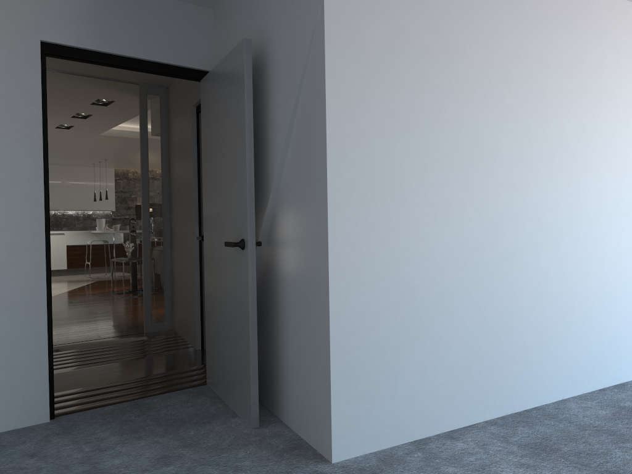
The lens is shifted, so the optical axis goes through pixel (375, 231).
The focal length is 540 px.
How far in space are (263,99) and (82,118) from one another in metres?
5.35

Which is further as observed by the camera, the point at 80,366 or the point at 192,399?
the point at 80,366

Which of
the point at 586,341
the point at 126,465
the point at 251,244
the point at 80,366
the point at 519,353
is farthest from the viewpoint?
the point at 80,366

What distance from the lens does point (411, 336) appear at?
8.66 ft

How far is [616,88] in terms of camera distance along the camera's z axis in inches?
138

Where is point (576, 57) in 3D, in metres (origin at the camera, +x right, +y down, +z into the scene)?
(1.22, -1.06, 3.29)

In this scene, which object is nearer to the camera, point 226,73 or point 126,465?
point 126,465

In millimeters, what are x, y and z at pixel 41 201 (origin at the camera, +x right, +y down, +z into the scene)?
(-1826, -164, 2963)

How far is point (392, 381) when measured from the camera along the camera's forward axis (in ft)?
8.47

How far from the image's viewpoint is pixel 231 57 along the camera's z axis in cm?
299

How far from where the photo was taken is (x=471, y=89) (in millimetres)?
2841

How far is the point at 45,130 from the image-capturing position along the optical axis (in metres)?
3.00

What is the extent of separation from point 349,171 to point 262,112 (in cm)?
81

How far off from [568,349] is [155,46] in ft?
10.3

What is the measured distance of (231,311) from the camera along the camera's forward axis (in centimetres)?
311

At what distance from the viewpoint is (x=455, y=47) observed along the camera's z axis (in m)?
2.78

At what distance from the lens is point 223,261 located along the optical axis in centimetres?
322

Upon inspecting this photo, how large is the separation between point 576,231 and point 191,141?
10.7ft

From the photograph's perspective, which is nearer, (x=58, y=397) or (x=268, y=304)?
(x=268, y=304)

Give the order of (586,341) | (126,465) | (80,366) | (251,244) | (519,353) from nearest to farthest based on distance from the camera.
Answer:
(126,465) → (251,244) → (519,353) → (586,341) → (80,366)

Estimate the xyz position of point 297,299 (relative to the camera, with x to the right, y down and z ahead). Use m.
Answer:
(-0.39, 0.34, 2.72)

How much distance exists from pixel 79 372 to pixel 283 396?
6.61 ft

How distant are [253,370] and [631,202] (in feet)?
8.59
